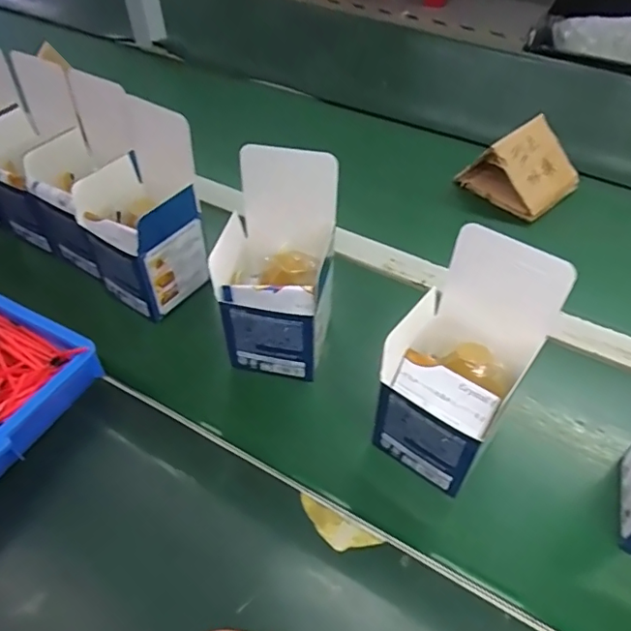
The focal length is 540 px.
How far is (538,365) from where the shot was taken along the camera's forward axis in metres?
0.530

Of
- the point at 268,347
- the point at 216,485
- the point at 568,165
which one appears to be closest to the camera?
the point at 216,485

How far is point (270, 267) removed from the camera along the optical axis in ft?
1.539

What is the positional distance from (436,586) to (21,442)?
328mm

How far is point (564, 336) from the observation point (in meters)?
0.518

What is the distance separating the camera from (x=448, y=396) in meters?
0.395

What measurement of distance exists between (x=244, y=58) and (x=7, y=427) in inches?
36.00

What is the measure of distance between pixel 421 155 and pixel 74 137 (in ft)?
1.389

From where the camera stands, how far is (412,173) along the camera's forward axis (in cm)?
71.1

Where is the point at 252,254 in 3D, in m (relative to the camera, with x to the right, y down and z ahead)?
(-0.060, -0.058, 0.508)

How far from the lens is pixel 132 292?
54.2 cm

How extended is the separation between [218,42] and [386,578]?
1.015m

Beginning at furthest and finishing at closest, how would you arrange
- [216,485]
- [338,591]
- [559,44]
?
[559,44], [216,485], [338,591]

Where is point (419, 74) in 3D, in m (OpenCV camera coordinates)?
(0.183, -0.424, 0.948)

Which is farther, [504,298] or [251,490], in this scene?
[251,490]

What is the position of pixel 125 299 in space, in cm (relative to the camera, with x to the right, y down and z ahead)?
(-19.6, -1.6, 55.7)

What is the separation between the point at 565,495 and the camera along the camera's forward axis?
0.442 meters

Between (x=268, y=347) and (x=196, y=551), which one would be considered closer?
(x=196, y=551)

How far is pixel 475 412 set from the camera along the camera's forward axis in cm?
38.6

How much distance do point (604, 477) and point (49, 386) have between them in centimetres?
45.2

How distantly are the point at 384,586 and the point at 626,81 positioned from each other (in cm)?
92.3

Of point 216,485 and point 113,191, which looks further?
point 113,191

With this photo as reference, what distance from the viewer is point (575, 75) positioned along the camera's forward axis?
941mm
